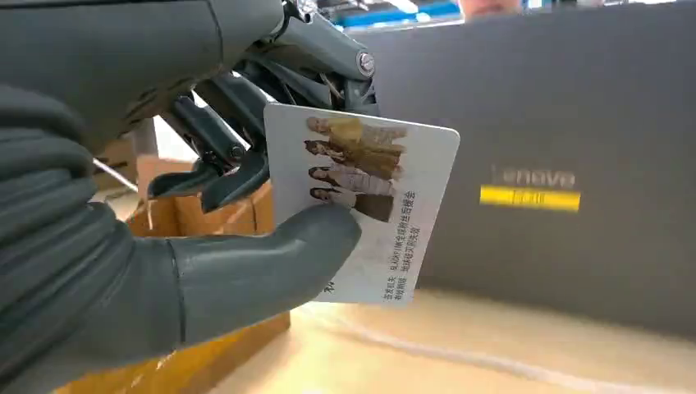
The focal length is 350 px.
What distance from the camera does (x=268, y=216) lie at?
26.8 centimetres
